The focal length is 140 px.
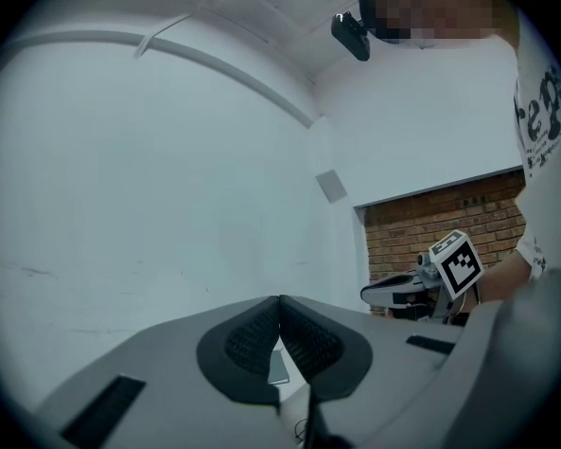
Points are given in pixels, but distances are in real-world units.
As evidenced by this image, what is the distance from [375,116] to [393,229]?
36.23 inches

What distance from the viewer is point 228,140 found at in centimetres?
59.2

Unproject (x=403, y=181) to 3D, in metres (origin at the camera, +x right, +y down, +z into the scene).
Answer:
(0.813, -0.290, 0.758)

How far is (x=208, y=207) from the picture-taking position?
490 mm

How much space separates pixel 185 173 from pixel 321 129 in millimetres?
1091

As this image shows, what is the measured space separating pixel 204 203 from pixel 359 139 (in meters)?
1.218

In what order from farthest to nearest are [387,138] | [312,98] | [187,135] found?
[312,98]
[387,138]
[187,135]

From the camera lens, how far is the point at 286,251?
708 millimetres

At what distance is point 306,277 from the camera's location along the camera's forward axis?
2.559 ft

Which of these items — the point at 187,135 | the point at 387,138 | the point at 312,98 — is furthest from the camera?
the point at 312,98

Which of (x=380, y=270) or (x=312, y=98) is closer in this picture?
(x=380, y=270)

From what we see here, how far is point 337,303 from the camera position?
95.3 centimetres

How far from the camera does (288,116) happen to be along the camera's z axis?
38.40 inches

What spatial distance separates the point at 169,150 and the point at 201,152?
0.126m

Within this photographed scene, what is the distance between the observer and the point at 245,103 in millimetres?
703

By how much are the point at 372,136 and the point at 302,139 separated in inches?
22.00

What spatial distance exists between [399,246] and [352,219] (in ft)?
1.389

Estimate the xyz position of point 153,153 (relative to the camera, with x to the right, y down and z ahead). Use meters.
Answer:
(-0.443, -0.250, 0.375)

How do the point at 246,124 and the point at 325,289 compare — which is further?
the point at 325,289

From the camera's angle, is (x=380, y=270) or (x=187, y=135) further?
(x=380, y=270)

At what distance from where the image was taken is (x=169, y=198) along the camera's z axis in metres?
0.403

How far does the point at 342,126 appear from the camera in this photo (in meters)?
1.100

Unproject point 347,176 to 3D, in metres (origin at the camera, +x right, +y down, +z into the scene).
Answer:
(0.537, -0.385, 1.057)
